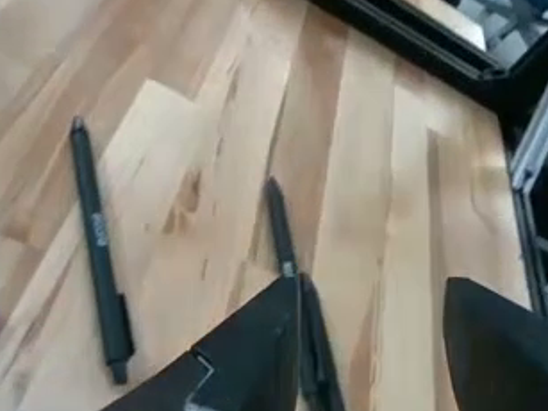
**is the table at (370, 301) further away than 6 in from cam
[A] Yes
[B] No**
[A]

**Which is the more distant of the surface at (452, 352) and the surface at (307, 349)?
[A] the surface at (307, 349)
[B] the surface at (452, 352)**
[A]

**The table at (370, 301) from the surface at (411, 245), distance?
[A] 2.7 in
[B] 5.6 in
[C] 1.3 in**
[A]

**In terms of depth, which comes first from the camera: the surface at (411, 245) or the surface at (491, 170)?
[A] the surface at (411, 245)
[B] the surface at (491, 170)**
[A]

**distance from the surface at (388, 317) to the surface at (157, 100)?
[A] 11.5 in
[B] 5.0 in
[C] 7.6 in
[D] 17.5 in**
[C]

